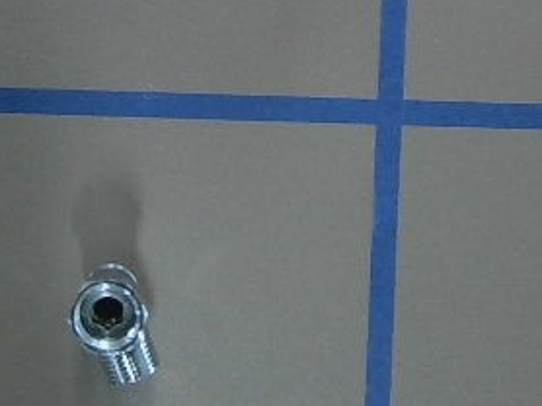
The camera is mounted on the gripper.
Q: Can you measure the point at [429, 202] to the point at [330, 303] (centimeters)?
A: roughly 5.6 cm
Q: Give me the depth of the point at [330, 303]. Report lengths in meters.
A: roughly 0.369 m
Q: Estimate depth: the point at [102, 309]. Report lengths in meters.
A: roughly 0.314 m
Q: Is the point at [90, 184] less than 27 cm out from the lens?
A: no
